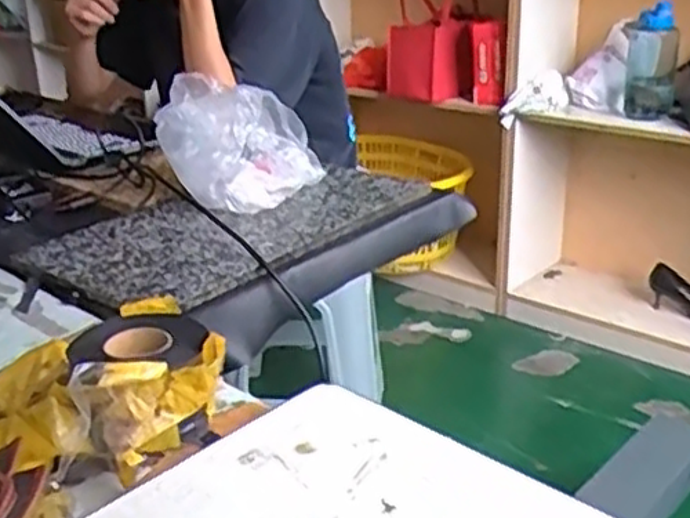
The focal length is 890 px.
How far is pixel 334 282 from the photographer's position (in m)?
1.086

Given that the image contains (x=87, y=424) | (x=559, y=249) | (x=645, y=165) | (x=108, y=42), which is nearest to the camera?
(x=87, y=424)

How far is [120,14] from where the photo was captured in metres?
1.525

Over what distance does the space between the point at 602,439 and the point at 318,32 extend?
1.208 m

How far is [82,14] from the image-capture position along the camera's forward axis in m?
1.487

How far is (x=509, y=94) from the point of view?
2273 millimetres

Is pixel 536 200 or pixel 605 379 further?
pixel 536 200

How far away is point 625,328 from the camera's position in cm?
244.0

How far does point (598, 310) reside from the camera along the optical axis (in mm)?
2495

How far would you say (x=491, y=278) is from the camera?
8.541ft

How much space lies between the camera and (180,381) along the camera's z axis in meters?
0.690

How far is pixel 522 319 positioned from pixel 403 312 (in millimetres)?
332

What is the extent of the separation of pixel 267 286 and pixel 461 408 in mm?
1409

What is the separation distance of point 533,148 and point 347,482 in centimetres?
192.1

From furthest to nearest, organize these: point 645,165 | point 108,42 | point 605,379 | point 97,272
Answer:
point 645,165 → point 605,379 → point 108,42 → point 97,272

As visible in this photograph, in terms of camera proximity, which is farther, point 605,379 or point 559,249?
point 559,249

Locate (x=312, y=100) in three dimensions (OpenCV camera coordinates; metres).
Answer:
(-0.058, -0.281, 1.578)

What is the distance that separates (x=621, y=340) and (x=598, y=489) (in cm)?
100.1

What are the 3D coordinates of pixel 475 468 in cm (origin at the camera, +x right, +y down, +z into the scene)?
(9.4, 15.2, 65.1)

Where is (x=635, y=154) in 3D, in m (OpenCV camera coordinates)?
(0.785, -0.284, 2.469)

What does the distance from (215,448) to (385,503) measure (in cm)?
14.0

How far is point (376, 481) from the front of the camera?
0.636 meters
